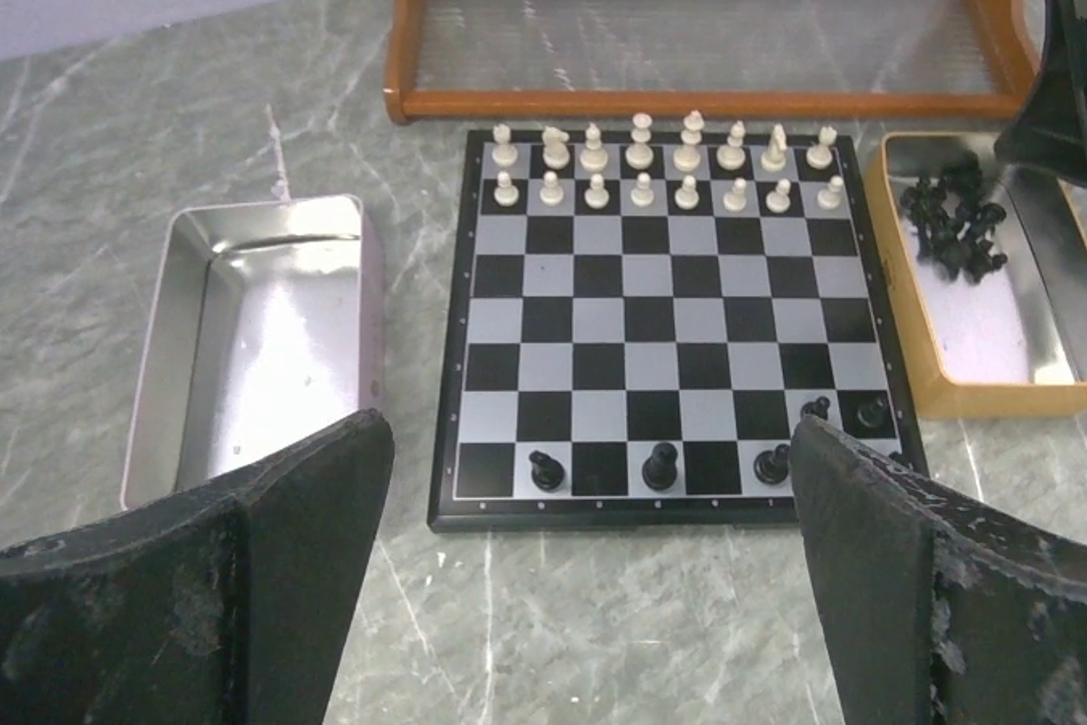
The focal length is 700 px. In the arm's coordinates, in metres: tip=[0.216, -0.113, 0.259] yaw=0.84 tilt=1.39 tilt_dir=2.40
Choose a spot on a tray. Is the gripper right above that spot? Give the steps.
Tray: pixel (260, 369)
Going straight down, the gripper lands at: (581, 601)
Gap right in the picture ≈ -0.202 m
Gap up in the picture ≈ 0.131 m
Picture right, in the arm's axes = (cos(yaw), sin(yaw)) = (cos(0.84), sin(0.84)) = (0.667, 0.745)
Picture up, in the arm's axes = (-sin(yaw), cos(yaw)) = (-0.745, 0.667)
Move = gap right × picture right + gap up × picture up = -0.202 × (0.667, 0.745) + 0.131 × (-0.745, 0.667) = (-0.232, -0.063) m
Target = tip + move = (0.216, -0.113) + (-0.232, -0.063) = (-0.016, -0.176) m
Distance to move = √((-0.232)² + (-0.063)²) = 0.240 m
Lined up (within 0.02 m)? 0.240 ≥ 0.02, so no
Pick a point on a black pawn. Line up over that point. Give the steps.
Black pawn: pixel (659, 468)
Going straight down, the gripper lands at: (581, 601)
Gap right in the picture ≈ 0.040 m
Gap up in the picture ≈ 0.064 m
Picture right, in the arm's axes = (cos(yaw), sin(yaw)) = (cos(0.84), sin(0.84)) = (0.667, 0.745)
Picture up, in the arm's axes = (-sin(yaw), cos(yaw)) = (-0.745, 0.667)
Move = gap right × picture right + gap up × picture up = 0.040 × (0.667, 0.745) + 0.064 × (-0.745, 0.667) = (-0.021, 0.072) m
Target = tip + move = (0.216, -0.113) + (-0.021, 0.072) = (0.195, -0.041) m
Distance to move = √((-0.021)² + 0.072²) = 0.075 m
Lined up already (within 0.02 m)? 0.075 ≥ 0.02, so no
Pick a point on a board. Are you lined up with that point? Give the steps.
Board: pixel (659, 323)
Going straight down, the gripper lands at: (581, 601)
Gap right in the picture ≈ 0.044 m
Gap up in the picture ≈ 0.161 m
Picture right, in the arm's axes = (cos(yaw), sin(yaw)) = (cos(0.84), sin(0.84)) = (0.667, 0.745)
Picture up, in the arm's axes = (-sin(yaw), cos(yaw)) = (-0.745, 0.667)
Move = gap right × picture right + gap up × picture up = 0.044 × (0.667, 0.745) + 0.161 × (-0.745, 0.667) = (-0.091, 0.140) m
Target = tip + move = (0.216, -0.113) + (-0.091, 0.140) = (0.125, 0.027) m
Distance to move = √((-0.091)² + 0.140²) = 0.167 m
Lined up (within 0.02 m)? 0.167 ≥ 0.02, so no
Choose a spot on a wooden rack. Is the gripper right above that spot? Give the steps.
Wooden rack: pixel (586, 103)
Going straight down, the gripper lands at: (581, 601)
Gap right in the picture ≈ -0.008 m
Gap up in the picture ≈ 0.341 m
Picture right, in the arm's axes = (cos(yaw), sin(yaw)) = (cos(0.84), sin(0.84)) = (0.667, 0.745)
Picture up, in the arm's axes = (-sin(yaw), cos(yaw)) = (-0.745, 0.667)
Move = gap right × picture right + gap up × picture up = -0.008 × (0.667, 0.745) + 0.341 × (-0.745, 0.667) = (-0.259, 0.221) m
Target = tip + move = (0.216, -0.113) + (-0.259, 0.221) = (-0.043, 0.108) m
Distance to move = √((-0.259)² + 0.221²) = 0.340 m
Lined up (within 0.02 m)? 0.340 ≥ 0.02, so no
